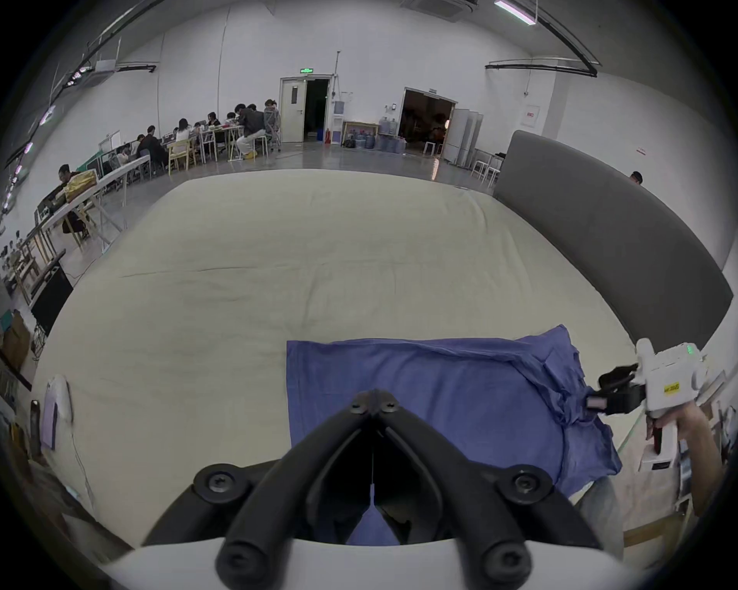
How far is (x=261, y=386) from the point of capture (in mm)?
261

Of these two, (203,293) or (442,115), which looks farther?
(442,115)

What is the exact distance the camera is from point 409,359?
31.9cm

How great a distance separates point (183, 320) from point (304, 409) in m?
0.278

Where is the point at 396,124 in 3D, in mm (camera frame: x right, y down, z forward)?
(801, -4922, 5105)

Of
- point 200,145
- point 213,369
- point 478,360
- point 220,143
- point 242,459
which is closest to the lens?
point 242,459

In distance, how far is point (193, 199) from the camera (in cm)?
69.8

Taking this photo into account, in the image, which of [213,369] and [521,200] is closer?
[213,369]

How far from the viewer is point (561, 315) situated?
0.451 metres

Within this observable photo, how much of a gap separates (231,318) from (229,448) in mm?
212

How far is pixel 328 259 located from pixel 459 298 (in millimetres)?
299

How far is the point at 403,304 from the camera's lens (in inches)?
16.05

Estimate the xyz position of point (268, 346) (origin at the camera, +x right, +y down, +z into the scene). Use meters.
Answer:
(-0.153, 0.078, 0.306)

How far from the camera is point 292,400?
0.253m

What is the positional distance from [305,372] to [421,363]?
0.170m

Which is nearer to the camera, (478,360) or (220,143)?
(478,360)

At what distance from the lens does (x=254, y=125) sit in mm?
2990

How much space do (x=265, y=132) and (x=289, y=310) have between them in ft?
15.612

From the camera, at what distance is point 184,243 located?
0.464m

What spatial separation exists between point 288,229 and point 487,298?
0.533 m

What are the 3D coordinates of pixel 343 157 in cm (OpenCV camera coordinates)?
(-54.4, -292.9, 408.2)

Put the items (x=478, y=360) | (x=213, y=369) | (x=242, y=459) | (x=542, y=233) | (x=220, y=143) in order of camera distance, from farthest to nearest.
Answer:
1. (x=220, y=143)
2. (x=542, y=233)
3. (x=478, y=360)
4. (x=213, y=369)
5. (x=242, y=459)

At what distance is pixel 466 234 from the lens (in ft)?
2.240
